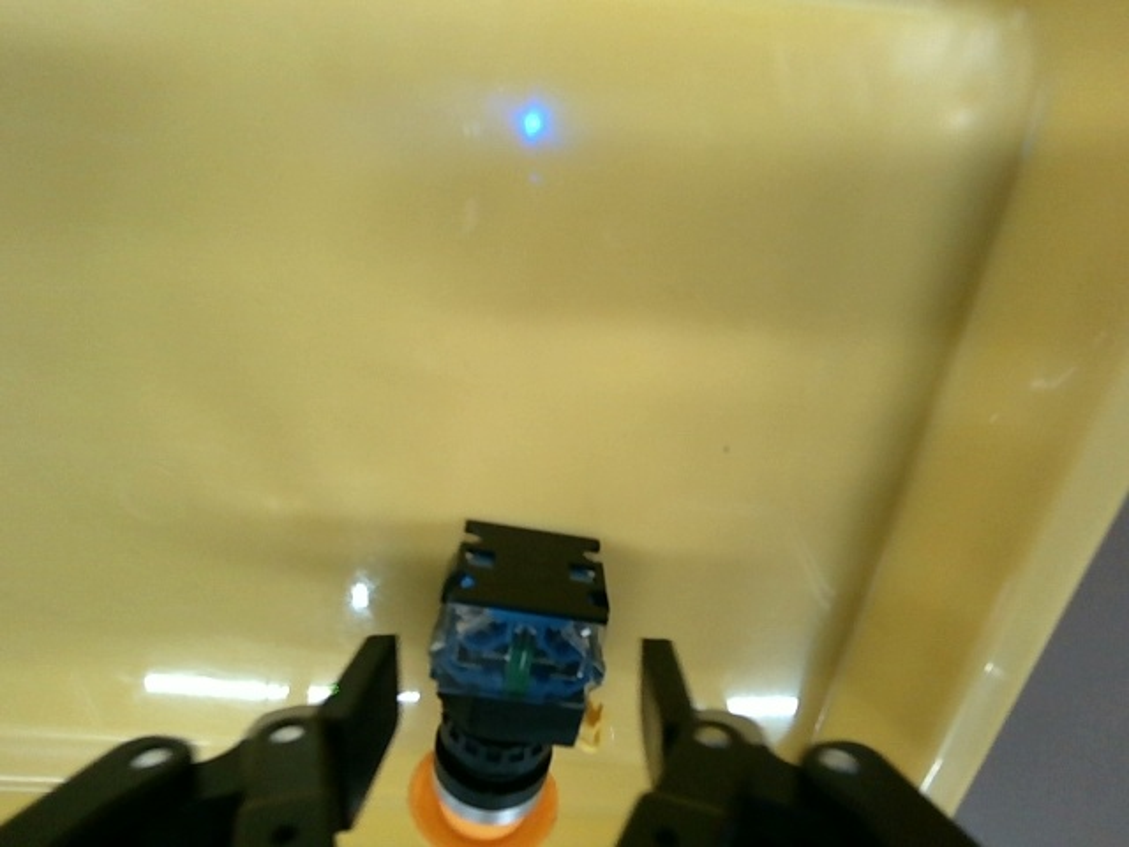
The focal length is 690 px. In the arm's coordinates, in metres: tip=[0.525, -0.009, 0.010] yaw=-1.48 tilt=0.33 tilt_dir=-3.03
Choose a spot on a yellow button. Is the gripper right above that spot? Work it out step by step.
Yellow button: pixel (517, 680)
Spot straight below the gripper: (524, 674)
Offset right in the image: about -0.001 m
Offset up in the image: about 0.012 m
Image right, in the arm's axes = (cos(yaw), sin(yaw)) = (cos(-1.48), sin(-1.48)) = (0.091, -0.996)
Image up, in the arm's axes = (-sin(yaw), cos(yaw)) = (0.996, 0.091)
Move = offset right * image right + offset up * image up = -0.001 * (0.091, -0.996) + 0.012 * (0.996, 0.091) = (0.012, 0.002) m
Goal = tip + move = (0.525, -0.009) + (0.012, 0.002) = (0.537, -0.007) m
Length of the move = sqrt(0.012^2 + 0.002^2) = 0.012 m
Lined up (within 0.02 m)? 0.012 < 0.02, so yes
